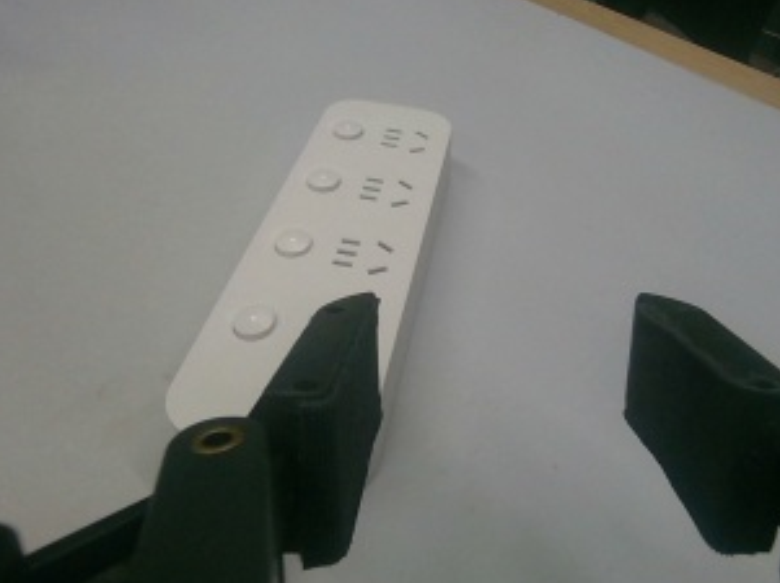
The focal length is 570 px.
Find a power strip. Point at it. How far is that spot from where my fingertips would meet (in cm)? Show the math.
Where the fingertips would meet: at (486, 333), depth ≈ 11.2 cm
Power strip: at (340, 242), depth ≈ 23.2 cm
Ahead = object depth - fingertip depth = 23.2 - 11.2 = 12.0 cm
Right of the fingertips ≈ -5.0 cm
Down from the fingertips ≈ -3.0 cm
Straight-line distance = sqrt(ahead^2 + right^2 + down^2) = sqrt(12.0^2 + (-5.0)^2 + (-3.0)^2) = 13.3 cm
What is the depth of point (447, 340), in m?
0.245
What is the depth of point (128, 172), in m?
0.298
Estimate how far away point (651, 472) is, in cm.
21.3
